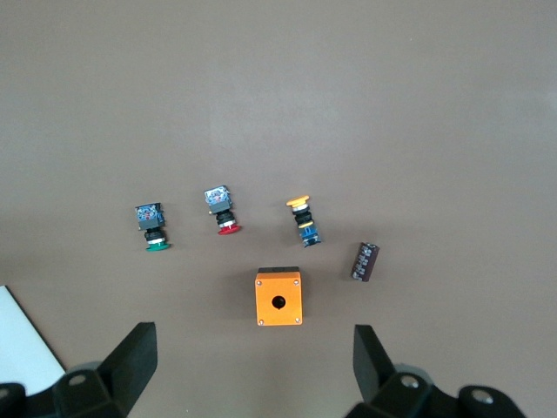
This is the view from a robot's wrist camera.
- Tell me how wide the orange square box is. (Unit: m) Roughly is fine. Leave out the unit.
= 0.07
